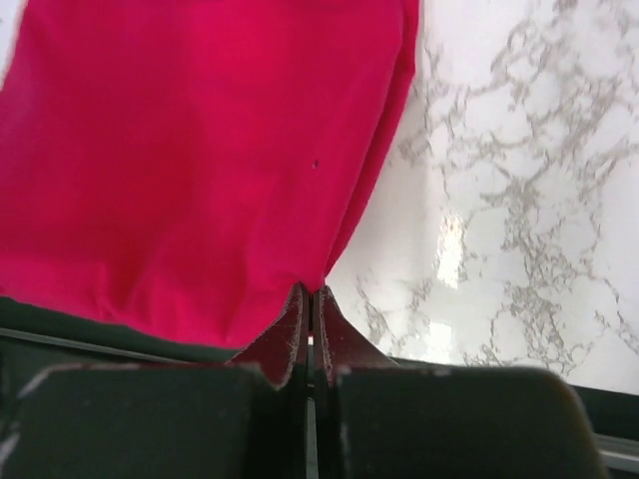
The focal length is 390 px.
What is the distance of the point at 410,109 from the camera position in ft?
0.807

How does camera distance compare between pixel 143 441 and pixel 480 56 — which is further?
pixel 480 56

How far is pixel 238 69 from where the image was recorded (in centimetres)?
23.8

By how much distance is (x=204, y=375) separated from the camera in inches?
1.35

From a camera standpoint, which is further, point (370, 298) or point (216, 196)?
point (370, 298)

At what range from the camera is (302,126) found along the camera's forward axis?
235 mm

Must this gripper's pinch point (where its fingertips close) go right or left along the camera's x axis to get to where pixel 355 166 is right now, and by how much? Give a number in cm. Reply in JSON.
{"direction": "right", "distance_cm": 2.3}

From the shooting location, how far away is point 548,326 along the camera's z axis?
243 millimetres

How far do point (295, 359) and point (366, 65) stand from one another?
19.5cm

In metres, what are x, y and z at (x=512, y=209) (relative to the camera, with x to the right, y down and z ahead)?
(0.121, -0.019, 0.240)

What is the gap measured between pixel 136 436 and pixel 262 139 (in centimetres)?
22.1

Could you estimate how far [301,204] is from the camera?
0.220m

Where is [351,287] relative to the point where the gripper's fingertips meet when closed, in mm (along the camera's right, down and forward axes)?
(25, 11, 115)

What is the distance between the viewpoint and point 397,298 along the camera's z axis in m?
0.259

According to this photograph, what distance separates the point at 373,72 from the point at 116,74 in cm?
15.9

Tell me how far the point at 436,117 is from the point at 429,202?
53 mm

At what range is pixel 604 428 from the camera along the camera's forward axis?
24.6 centimetres

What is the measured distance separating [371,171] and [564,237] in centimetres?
12.5

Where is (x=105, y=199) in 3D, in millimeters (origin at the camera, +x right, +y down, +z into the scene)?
(-129, -25, 236)

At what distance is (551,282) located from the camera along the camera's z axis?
0.789 feet

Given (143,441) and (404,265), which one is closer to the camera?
(143,441)

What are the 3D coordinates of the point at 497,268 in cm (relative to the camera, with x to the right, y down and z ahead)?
(11.4, 1.8, 24.5)

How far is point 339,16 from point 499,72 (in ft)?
0.335

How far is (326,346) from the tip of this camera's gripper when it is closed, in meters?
0.061

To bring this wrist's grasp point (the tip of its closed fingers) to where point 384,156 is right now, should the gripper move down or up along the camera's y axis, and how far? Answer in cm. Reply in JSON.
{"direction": "up", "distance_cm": 7.1}
